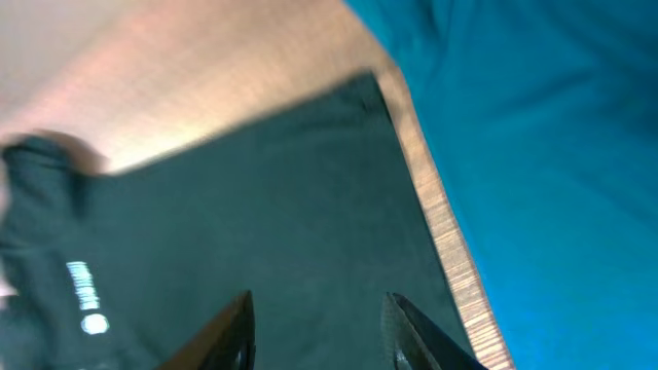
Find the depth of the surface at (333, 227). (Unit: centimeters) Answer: Approx. 37.3 cm.
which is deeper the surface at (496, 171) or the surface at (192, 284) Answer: The surface at (192, 284).
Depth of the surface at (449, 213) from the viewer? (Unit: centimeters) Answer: Approx. 34.8 cm.
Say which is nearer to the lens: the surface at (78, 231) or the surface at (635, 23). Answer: The surface at (635, 23).
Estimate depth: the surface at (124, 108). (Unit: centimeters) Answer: Approx. 42.6 cm.
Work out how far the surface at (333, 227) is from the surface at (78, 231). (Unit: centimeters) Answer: Approx. 34.8 cm.
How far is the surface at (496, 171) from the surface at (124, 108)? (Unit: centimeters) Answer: Approx. 44.8 cm.
